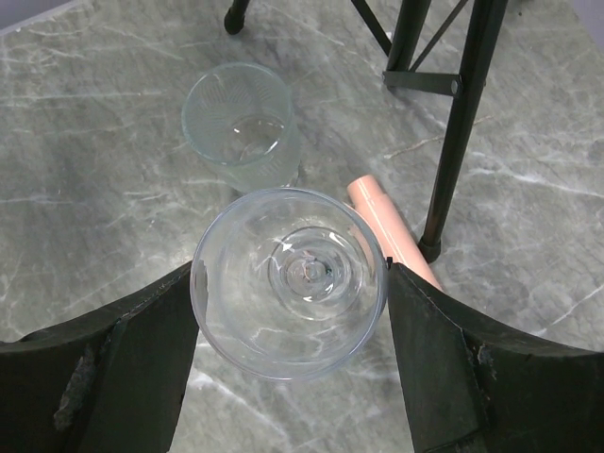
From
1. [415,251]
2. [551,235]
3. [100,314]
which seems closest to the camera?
[100,314]

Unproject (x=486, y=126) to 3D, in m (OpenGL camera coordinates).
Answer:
(0.159, 0.087, -0.330)

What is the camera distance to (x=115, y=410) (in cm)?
8.0

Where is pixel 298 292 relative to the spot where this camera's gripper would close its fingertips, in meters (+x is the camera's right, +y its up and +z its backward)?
(0.001, -0.011, -0.012)

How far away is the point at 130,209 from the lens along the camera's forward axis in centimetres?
33.4

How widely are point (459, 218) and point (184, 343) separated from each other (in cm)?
26.2

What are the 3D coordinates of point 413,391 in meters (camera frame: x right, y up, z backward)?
(0.031, -0.049, -0.109)

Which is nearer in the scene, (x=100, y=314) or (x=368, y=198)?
(x=100, y=314)

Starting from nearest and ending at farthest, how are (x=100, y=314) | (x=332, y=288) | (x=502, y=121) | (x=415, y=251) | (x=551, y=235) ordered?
(x=100, y=314), (x=332, y=288), (x=415, y=251), (x=551, y=235), (x=502, y=121)

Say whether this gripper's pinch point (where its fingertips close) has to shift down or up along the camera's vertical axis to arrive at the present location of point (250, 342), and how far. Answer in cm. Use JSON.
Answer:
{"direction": "down", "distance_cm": 2.9}

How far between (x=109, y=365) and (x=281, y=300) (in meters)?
0.089

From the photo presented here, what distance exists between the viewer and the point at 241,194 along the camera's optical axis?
0.329 meters

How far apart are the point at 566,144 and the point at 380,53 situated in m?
0.185

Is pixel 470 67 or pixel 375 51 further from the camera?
pixel 375 51

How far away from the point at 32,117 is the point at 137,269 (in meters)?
0.190

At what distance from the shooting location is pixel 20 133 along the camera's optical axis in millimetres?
356

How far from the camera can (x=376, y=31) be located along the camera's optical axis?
0.297 metres

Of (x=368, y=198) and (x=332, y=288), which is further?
(x=368, y=198)

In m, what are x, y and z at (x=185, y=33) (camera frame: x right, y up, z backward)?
(-0.122, 0.189, -0.365)

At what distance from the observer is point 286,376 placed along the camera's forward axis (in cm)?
14.5

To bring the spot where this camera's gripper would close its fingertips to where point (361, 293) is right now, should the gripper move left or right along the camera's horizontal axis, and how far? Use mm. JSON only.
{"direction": "right", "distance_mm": 27}

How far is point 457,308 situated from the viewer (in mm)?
95

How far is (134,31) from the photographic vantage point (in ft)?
1.210

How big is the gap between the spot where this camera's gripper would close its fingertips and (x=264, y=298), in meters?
0.022

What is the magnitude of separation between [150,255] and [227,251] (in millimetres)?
205

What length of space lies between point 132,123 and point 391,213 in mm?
255

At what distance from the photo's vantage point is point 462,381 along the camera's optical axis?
73mm
